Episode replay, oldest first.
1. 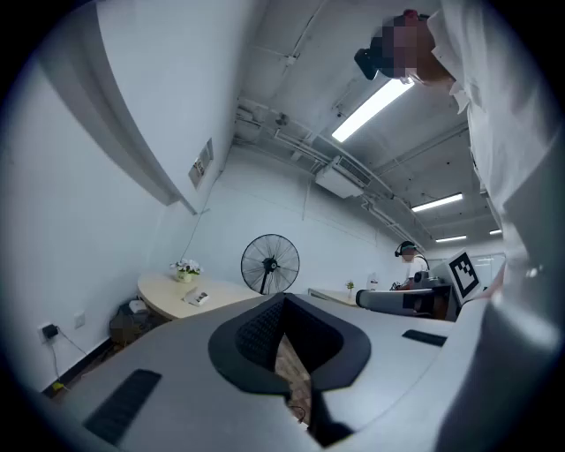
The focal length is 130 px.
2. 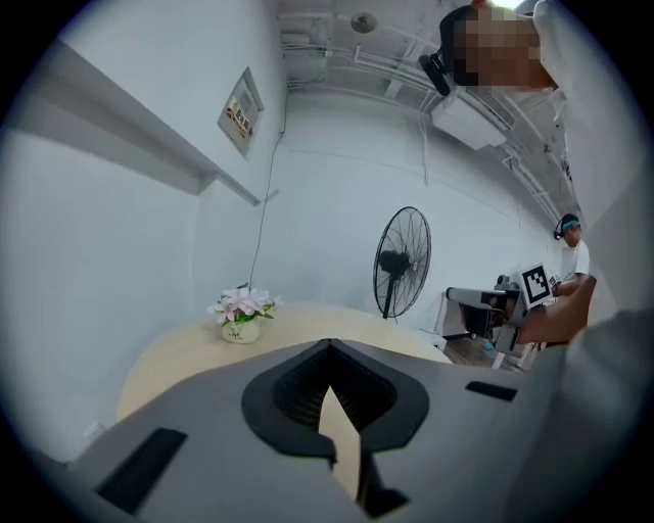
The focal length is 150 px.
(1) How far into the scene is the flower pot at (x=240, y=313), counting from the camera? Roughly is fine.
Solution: 0.4m
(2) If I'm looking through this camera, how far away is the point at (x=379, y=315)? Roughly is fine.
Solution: 1.7m
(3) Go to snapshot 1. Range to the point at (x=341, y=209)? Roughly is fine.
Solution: 3.1m
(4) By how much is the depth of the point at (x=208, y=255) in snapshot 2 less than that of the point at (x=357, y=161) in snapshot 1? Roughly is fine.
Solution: 1.2m
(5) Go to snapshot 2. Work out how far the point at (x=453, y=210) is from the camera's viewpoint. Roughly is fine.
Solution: 1.7m
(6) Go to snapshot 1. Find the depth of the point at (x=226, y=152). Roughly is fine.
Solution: 2.2m
